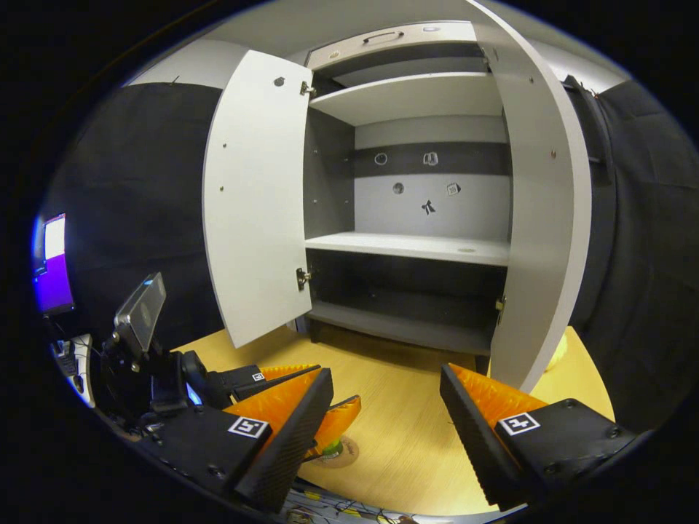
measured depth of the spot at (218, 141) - 32.0 centimeters.
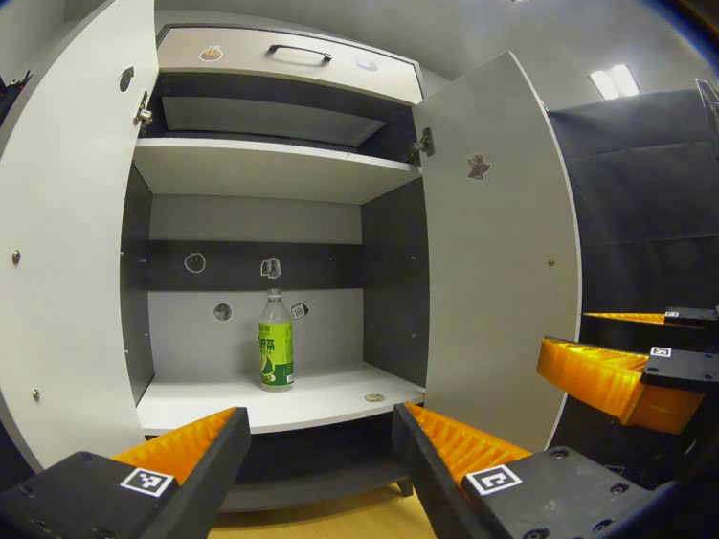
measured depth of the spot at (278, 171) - 50.2 centimeters.
